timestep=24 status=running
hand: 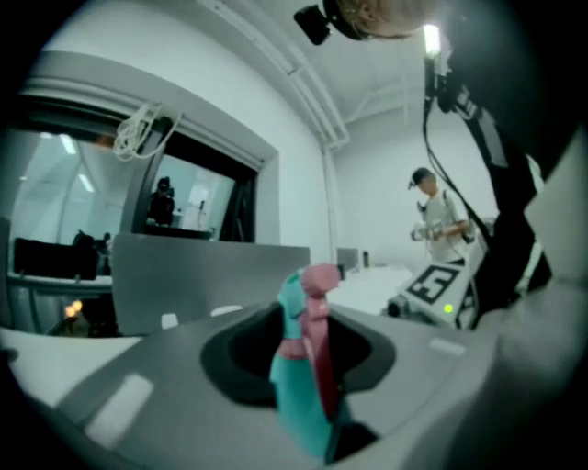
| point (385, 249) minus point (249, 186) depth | 65cm. |
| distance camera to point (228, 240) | 109cm. |
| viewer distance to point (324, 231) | 161cm. |
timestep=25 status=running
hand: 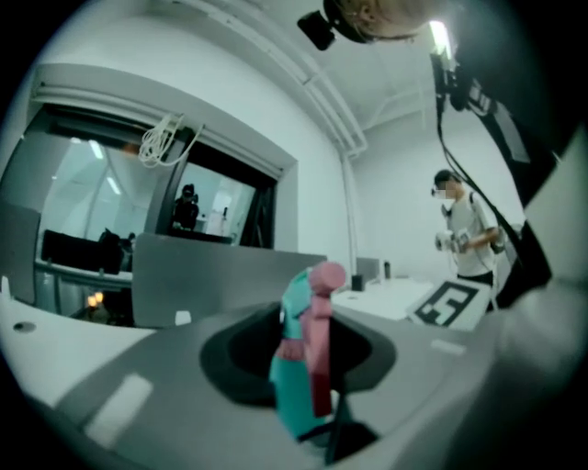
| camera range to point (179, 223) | 95cm. |
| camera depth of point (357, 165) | 215cm. |
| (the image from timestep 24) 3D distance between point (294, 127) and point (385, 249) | 191cm. |
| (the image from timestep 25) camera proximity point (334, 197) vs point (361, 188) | Point (334, 197). |
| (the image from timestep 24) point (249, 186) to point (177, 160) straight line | 62cm. |
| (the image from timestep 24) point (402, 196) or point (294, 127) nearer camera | Point (294, 127). |
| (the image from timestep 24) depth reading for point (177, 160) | 80cm. |
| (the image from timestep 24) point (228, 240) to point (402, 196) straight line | 220cm. |
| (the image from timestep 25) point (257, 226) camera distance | 114cm. |
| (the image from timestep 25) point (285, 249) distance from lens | 96cm. |
